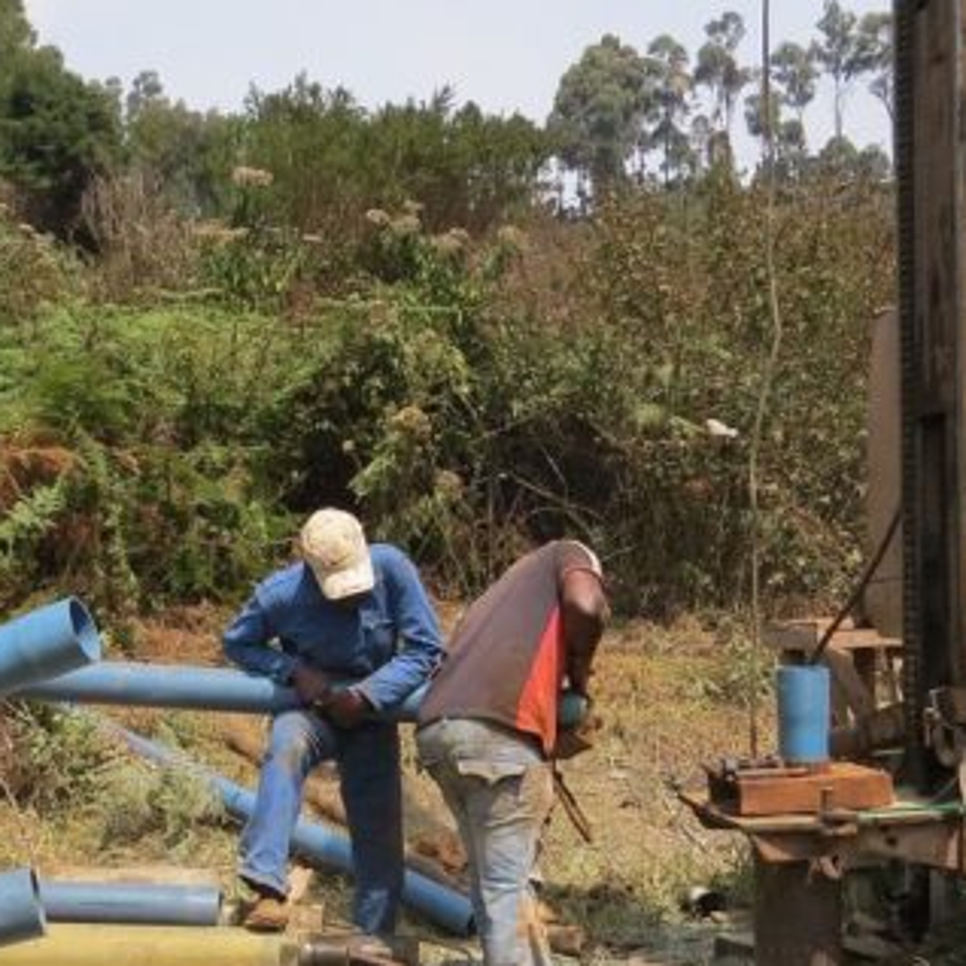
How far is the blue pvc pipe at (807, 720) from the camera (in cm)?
498.0
